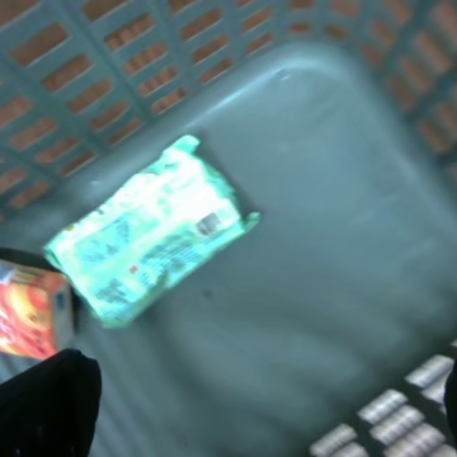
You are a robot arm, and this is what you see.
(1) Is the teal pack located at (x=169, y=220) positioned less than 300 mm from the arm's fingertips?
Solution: yes
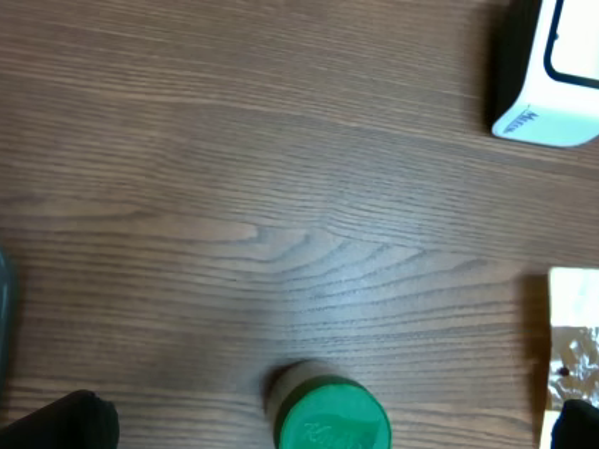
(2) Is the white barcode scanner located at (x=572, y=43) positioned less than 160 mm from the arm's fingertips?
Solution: no
